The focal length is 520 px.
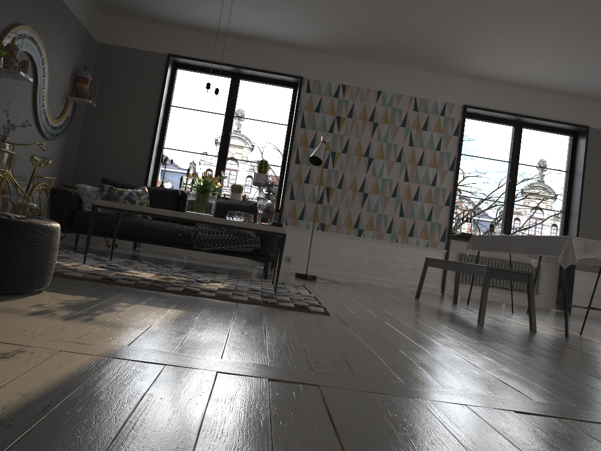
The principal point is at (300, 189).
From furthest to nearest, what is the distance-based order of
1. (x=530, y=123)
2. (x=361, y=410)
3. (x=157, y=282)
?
(x=530, y=123)
(x=157, y=282)
(x=361, y=410)

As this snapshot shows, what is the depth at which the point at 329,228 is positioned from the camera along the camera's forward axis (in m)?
6.93

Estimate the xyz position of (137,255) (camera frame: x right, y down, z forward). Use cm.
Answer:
(-179, 72, 572)

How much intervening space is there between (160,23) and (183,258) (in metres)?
3.14

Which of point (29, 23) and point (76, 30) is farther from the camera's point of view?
point (76, 30)

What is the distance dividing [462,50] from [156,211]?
431 cm

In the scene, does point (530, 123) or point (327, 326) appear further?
point (530, 123)

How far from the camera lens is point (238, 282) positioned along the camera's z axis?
14.0 feet

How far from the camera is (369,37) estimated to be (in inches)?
250

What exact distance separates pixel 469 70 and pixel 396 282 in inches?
118

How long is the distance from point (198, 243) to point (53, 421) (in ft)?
13.3

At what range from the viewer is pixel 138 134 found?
269 inches

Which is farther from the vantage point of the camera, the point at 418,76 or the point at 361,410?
the point at 418,76

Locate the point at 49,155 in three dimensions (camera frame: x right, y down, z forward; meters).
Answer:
(-2.88, -0.40, 5.95)

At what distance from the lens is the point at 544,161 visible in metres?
39.8

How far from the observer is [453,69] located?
695 centimetres

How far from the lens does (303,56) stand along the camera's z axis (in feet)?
23.3

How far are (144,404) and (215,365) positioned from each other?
0.45 metres

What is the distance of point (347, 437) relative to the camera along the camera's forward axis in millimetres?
1207

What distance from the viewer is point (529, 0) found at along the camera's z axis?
16.2 feet

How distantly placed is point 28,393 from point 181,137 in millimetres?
37643

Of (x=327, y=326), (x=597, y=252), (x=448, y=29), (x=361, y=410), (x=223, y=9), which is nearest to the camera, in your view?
(x=361, y=410)

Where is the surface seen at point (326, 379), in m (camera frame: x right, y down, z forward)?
(0.08, 0.62, 1.70)
